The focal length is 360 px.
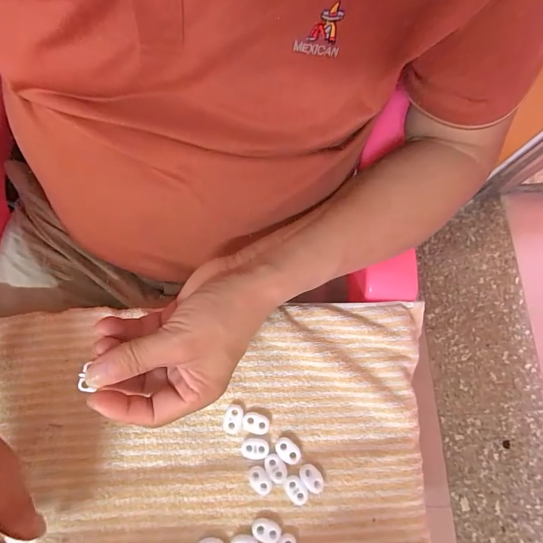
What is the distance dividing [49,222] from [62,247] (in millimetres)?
32

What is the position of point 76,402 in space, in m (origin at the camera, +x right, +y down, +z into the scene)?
(-0.165, 0.111, 0.302)

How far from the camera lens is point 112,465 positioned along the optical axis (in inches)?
11.39

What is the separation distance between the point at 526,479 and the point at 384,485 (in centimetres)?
70.8

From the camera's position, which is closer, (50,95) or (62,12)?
(62,12)

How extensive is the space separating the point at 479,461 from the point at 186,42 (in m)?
0.915

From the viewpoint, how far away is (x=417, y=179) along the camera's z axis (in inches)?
11.23

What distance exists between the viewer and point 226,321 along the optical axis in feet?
0.749

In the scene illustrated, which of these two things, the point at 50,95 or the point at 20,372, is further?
the point at 20,372

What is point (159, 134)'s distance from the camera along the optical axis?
10.01 inches

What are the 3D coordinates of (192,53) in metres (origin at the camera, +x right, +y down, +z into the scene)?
(-0.048, -0.133, 0.219)

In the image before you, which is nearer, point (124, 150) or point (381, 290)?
point (124, 150)

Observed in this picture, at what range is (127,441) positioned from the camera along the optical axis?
0.295 m

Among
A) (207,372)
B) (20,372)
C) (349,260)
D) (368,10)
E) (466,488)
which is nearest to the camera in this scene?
(368,10)

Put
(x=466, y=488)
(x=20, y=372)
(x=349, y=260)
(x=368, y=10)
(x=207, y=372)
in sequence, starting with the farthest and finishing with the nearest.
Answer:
(x=466, y=488) > (x=20, y=372) > (x=349, y=260) > (x=207, y=372) > (x=368, y=10)

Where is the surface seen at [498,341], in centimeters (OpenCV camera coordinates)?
(51.4, 15.9, 81.1)

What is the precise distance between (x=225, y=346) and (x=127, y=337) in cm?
7.5

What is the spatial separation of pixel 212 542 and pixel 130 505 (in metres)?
0.071

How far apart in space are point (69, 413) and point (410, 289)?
0.318 meters

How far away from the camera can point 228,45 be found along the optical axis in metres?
0.213

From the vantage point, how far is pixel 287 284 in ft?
0.809

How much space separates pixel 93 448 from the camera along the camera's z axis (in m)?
0.293

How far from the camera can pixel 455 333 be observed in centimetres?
81.8
